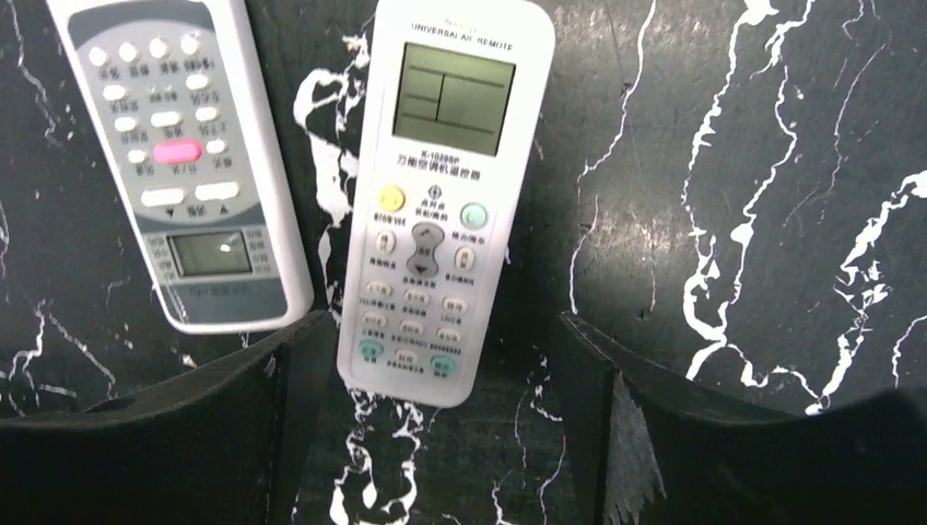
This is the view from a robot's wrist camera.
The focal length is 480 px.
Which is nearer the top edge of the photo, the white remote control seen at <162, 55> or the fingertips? The white remote control seen at <162, 55> is nearer the top of the photo than the fingertips.
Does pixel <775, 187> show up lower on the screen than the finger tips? No.
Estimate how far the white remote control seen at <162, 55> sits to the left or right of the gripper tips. That's 7.9 centimeters to the left.
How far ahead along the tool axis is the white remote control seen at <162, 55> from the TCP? About 5.3 centimeters, forward only.
